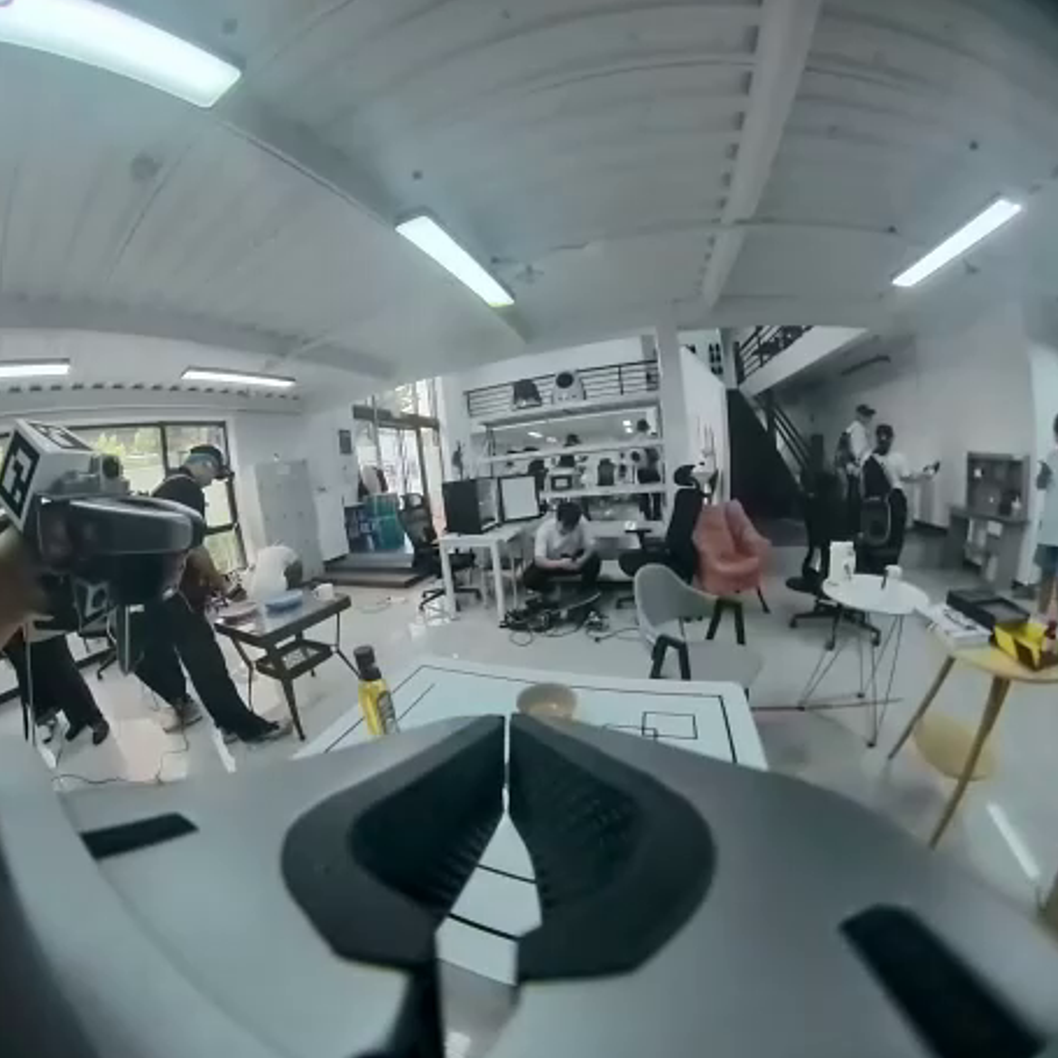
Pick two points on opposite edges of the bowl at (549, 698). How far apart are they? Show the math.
Actual size ≈ 11.4 cm
Edge pixels: (517, 701), (575, 701)
Apparent size = 575 - 517 = 58 px
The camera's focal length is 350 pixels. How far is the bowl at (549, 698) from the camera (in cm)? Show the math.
Depth = focal length * actual size / apparent size = 350 * 11.4 / 58 = 68.8 cm
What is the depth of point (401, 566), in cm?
473.4
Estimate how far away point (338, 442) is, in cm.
576.7
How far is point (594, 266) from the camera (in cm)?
234.0
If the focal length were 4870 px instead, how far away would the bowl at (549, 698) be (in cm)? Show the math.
Depth = focal length * actual size / apparent size = 4870 * 11.4 / 58 = 957.2 cm
